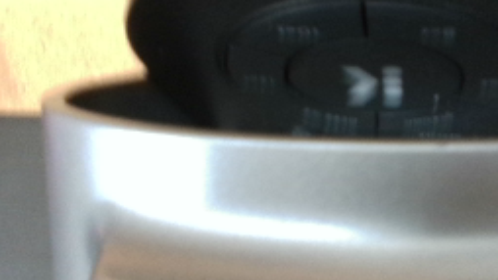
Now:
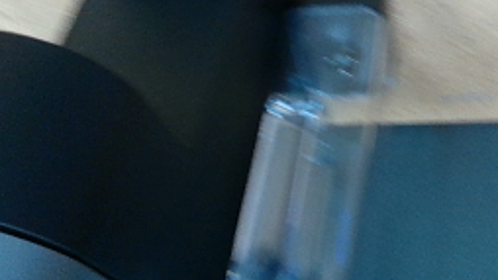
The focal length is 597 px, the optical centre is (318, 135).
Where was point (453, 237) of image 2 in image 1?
out of view
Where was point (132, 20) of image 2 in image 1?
out of view
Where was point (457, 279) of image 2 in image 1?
out of view
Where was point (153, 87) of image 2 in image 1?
out of view
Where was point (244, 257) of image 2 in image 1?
out of view
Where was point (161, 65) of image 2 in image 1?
out of view
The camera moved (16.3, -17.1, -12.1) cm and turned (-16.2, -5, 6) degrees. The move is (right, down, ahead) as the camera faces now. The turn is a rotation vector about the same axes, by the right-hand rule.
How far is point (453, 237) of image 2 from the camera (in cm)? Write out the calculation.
Same point in image 1: out of view, so can't triangulate
Depth by eye: about 56.0 cm
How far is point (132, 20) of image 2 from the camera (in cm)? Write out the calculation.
Same point in image 1: out of view, so can't triangulate
Depth by eye: about 38.6 cm
